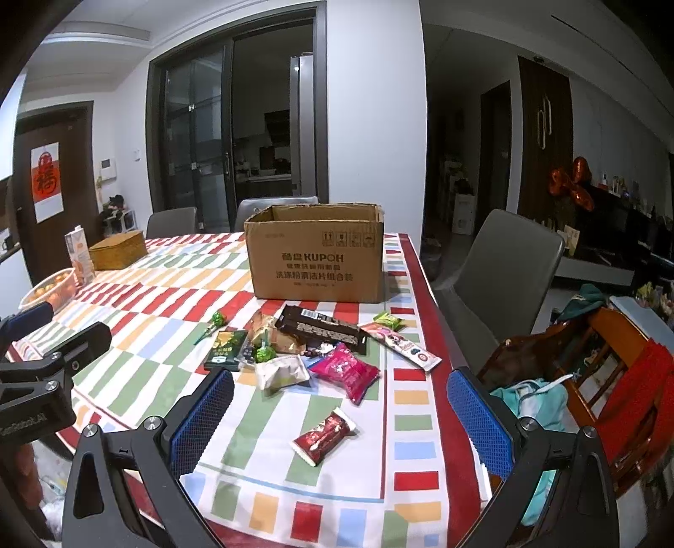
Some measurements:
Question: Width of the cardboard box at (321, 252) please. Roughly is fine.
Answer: 0.23 m.

